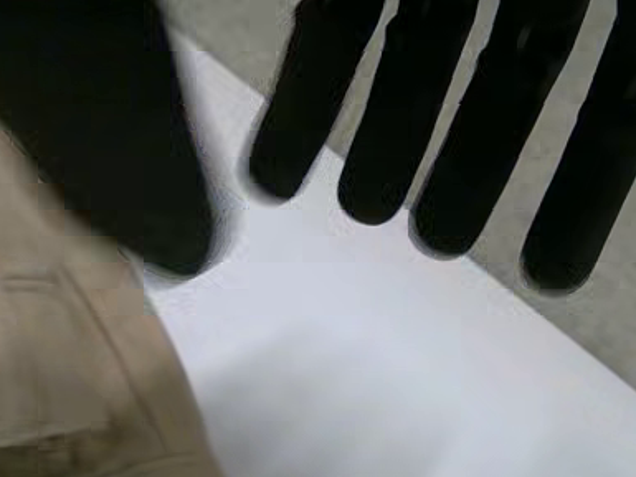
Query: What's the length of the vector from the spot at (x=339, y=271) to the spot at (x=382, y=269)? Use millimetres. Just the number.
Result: 51
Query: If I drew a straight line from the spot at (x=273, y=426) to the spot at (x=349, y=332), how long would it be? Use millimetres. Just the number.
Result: 99
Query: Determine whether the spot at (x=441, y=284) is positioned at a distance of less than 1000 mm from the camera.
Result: yes
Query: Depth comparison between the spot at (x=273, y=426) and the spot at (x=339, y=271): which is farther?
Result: spot at (x=339, y=271)
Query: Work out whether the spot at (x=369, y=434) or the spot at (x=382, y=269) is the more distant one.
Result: spot at (x=382, y=269)
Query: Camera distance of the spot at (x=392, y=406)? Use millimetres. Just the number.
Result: 307
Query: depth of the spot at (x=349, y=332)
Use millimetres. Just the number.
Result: 347
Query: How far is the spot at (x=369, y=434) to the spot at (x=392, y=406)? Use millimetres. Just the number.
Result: 28
